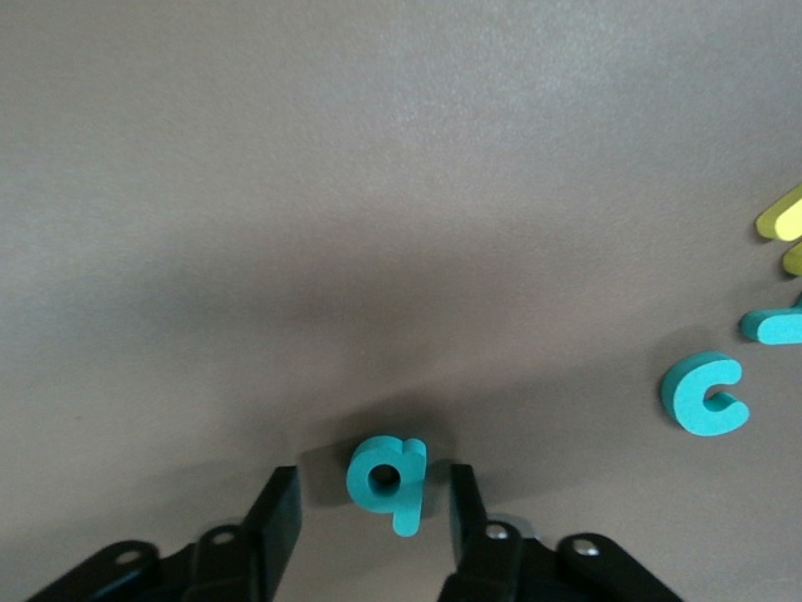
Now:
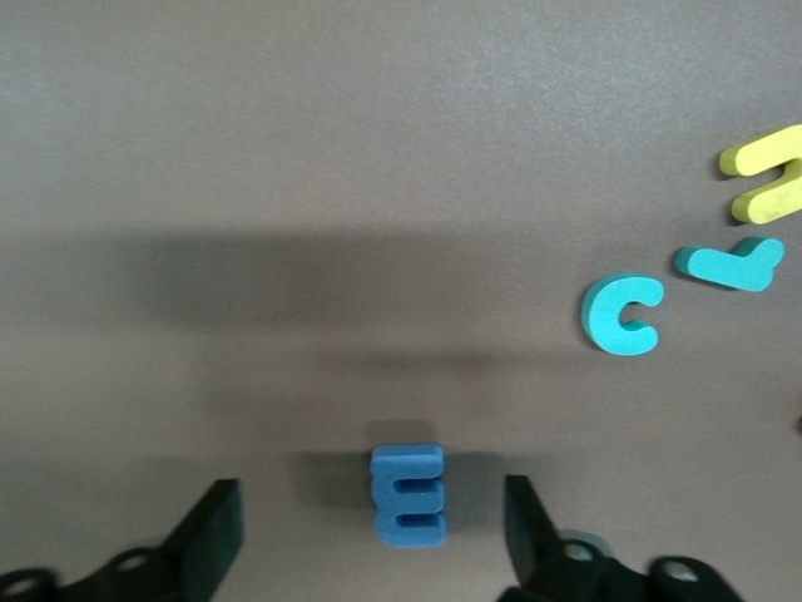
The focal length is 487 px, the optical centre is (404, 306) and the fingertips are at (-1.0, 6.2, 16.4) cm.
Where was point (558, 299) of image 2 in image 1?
[636, 387]
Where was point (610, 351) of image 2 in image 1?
[697, 433]
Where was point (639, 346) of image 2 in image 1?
[729, 424]
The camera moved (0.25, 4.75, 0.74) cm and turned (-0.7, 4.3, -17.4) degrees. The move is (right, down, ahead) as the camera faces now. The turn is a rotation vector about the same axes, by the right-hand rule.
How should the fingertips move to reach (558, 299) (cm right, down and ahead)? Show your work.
In image 1: (636, 387)
Lens distortion: small
Corrected for the turn = (636, 387) rotated by (0.7, -4.3, 17.4) degrees = (560, 437)
Disparity in y = 437 - 299 = 138 px
Pixels from centre = 437 - 306 = 131 px
Depth = (focal length * move down - pixels from centre * move ahead) / disparity = (487 * 4.75 - 131 * 0.74) / 138 = (2313.25 - 96.94) / 138 = 2216.31 / 138 = 16.1 cm
Right of the camera = (x - centre x) * depth / focal length = (558 - 404) * 16.1 / 487 = 5.1 cm
Down from the camera = (y - centre y) * depth / focal length = (299 - 306) * 16.1 / 487 = -0.2 cm
From the fingertips = (right, down, depth) - fingertips = (5.1, -0.2, 16.1) - (-1.0, 6.2, 16.4) = (6.1, -6.4, -0.3) cm
Between the fingers? no
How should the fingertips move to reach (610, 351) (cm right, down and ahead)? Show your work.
In image 1: (697, 433)
Lens distortion: small
Corrected for the turn = (697, 433) rotated by (0.7, -4.3, 17.4) degrees = (601, 495)
Disparity in y = 495 - 351 = 144 px
Pixels from centre = 495 - 306 = 189 px
Depth = (focal length * move down - pixels from centre * move ahead) / disparity = (487 * 4.75 - 189 * 0.74) / 144 = (2313.25 - 139.86) / 144 = 2173.39 / 144 = 15.1 cm
Right of the camera = (x - centre x) * depth / focal length = (610 - 404) * 15.1 / 487 = 6.4 cm
Down from the camera = (y - centre y) * depth / focal length = (351 - 306) * 15.1 / 487 = 1.4 cm
From the fingertips = (right, down, depth) - fingertips = (6.4, 1.4, 15.1) - (-1.0, 6.2, 16.4) = (7.4, -4.8, -1.3) cm
Between the fingers? no
